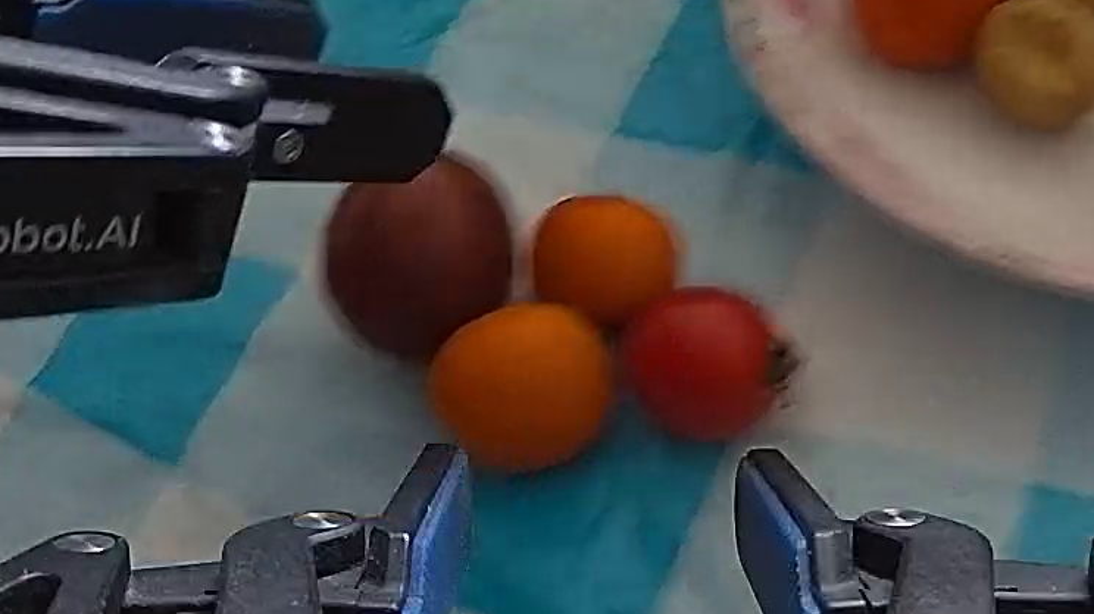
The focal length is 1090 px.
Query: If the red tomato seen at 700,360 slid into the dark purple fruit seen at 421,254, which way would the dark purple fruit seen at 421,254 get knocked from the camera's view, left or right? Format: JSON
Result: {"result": "left"}
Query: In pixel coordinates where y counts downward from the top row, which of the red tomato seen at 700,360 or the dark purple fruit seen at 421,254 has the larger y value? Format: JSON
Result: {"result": "the red tomato"}
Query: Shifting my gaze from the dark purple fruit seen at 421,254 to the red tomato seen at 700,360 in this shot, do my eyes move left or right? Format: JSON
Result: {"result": "right"}
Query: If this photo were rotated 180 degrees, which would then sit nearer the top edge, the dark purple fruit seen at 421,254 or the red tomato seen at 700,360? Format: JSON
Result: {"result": "the red tomato"}
